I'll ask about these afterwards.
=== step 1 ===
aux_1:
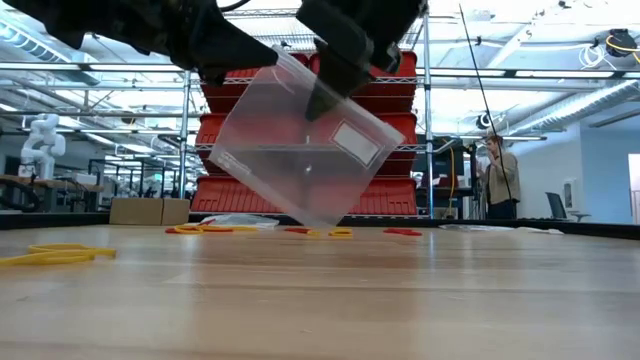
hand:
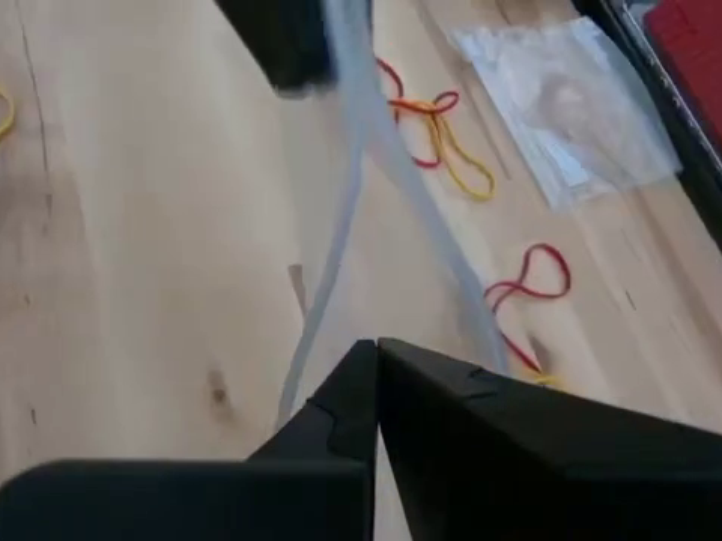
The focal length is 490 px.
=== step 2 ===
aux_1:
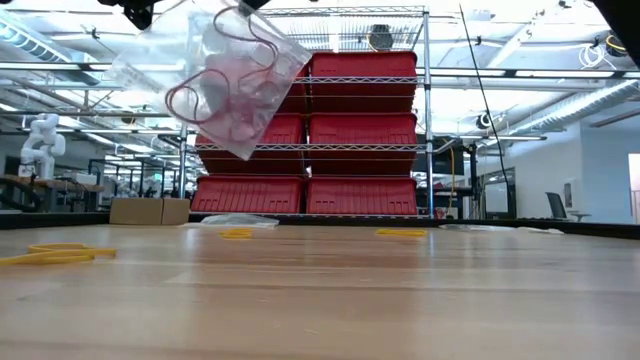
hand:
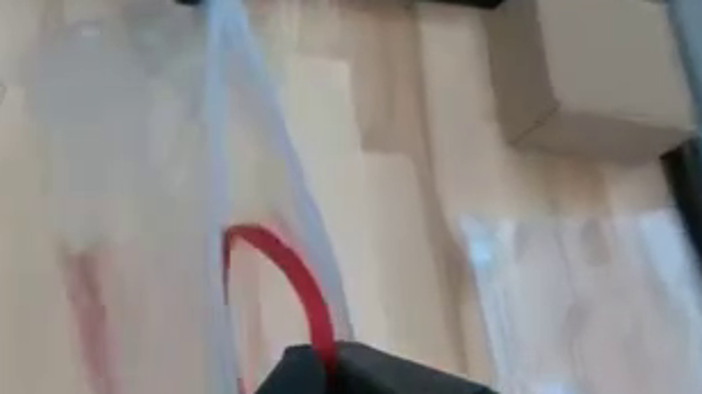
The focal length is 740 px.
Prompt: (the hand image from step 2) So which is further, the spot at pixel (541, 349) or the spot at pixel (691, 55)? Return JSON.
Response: {"estimate": "spot at pixel (691, 55)"}

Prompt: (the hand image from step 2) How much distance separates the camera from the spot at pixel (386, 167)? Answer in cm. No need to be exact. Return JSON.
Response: {"estimate_cm": 46}

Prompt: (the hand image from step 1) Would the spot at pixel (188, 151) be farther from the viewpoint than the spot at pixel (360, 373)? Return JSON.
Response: {"estimate": true}

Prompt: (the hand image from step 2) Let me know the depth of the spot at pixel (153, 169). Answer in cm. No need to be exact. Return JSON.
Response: {"estimate_cm": 40}

